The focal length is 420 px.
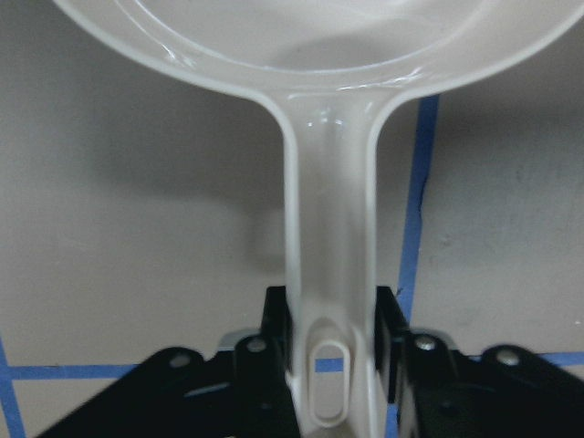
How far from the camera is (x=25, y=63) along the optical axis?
0.664 feet

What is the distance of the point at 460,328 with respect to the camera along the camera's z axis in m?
0.257

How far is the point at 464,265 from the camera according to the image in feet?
0.808

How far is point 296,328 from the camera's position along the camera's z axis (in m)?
0.141

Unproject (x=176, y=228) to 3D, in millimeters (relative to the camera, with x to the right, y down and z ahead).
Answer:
(-65, 6, 230)

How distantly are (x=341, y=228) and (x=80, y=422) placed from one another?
0.097 metres

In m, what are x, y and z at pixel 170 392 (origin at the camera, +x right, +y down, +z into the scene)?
(-0.027, 0.038, 0.091)

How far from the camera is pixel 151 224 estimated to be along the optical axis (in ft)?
0.750

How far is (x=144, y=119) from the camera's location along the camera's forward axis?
8.40 inches

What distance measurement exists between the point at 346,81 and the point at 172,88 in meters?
0.092

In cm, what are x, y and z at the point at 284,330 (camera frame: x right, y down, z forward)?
(-0.3, 3.2, 12.1)

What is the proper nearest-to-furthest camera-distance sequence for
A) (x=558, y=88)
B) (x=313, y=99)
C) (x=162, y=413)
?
(x=162, y=413) → (x=313, y=99) → (x=558, y=88)

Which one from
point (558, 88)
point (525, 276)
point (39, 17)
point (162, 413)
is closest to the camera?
point (162, 413)

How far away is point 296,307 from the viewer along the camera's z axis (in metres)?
0.142

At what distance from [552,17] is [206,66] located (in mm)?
124

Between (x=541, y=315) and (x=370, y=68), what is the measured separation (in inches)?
7.39

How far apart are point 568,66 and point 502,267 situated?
0.374 feet

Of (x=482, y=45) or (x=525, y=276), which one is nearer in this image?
(x=482, y=45)

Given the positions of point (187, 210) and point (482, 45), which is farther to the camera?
point (187, 210)

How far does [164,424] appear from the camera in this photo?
8.5 cm

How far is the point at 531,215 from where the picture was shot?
0.785 feet

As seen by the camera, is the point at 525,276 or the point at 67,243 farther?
the point at 525,276

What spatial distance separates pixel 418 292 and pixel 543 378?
0.157 m
